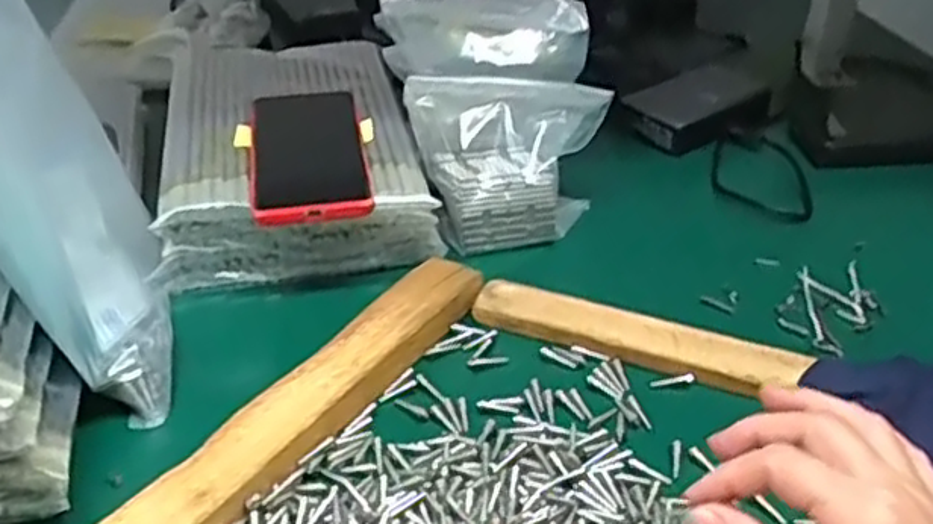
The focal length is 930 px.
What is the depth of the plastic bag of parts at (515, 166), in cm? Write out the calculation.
Endpoints: (403, 98), (612, 98)
Actual size ≈ 15.0 cm
Size in pixels = 612 - 403 = 209 px
Distance = focal length · actual size / size in pixels = 930 · 15.0 / 209 = 66.7 cm
